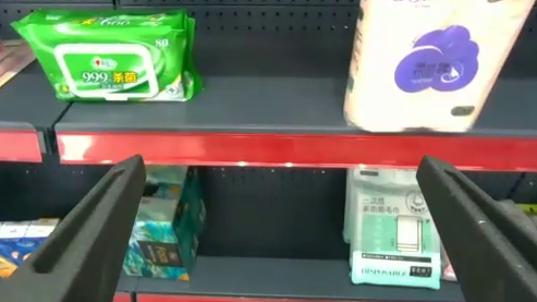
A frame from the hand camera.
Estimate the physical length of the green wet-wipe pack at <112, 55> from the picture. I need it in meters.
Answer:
0.183 meters
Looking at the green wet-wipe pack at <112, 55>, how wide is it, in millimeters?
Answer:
108 millimeters
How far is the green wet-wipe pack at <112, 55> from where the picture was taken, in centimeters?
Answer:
42.0 centimeters
